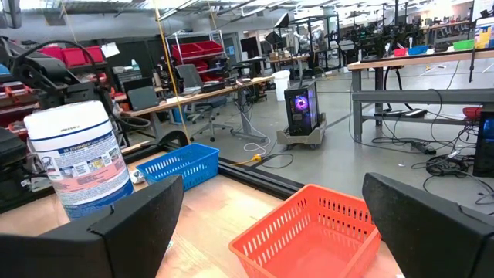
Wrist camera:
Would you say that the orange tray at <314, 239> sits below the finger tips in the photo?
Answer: Yes.
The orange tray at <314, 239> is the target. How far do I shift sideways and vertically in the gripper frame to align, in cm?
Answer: It's 7.6 centimetres to the right and 18.4 centimetres down.
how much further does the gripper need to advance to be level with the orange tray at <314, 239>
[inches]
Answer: It's 6.6 inches.
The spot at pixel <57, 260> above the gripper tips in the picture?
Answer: No.
